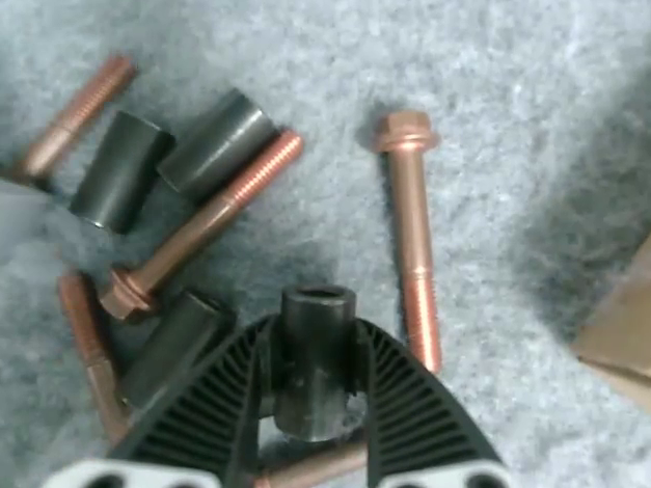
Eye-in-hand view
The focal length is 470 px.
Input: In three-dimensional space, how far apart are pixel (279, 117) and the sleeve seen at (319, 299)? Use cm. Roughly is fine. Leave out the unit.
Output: 6
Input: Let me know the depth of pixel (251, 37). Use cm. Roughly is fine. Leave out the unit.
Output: 15
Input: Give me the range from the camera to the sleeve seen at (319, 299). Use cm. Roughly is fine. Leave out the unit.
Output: 11
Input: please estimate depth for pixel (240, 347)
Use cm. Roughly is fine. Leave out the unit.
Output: 11
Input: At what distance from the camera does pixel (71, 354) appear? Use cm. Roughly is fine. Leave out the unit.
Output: 14
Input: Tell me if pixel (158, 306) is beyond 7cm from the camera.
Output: yes
